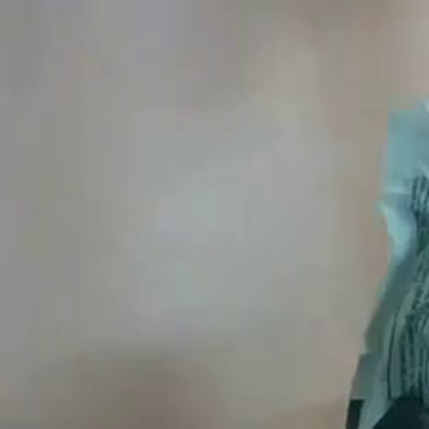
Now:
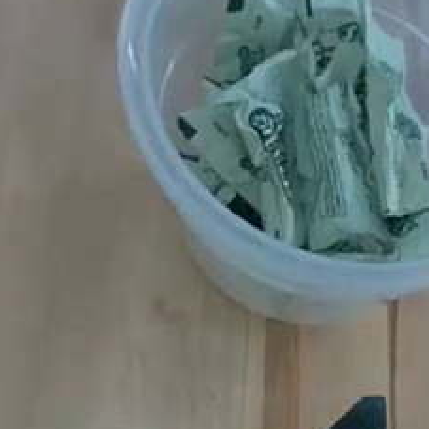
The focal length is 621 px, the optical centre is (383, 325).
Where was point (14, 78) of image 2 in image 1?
out of view
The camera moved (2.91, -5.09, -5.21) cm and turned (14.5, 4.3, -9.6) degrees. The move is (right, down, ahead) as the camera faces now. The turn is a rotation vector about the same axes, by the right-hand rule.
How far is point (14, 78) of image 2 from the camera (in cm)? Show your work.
Same point in image 1: out of view, so can't triangulate
Depth by eye ≈ 20.8 cm
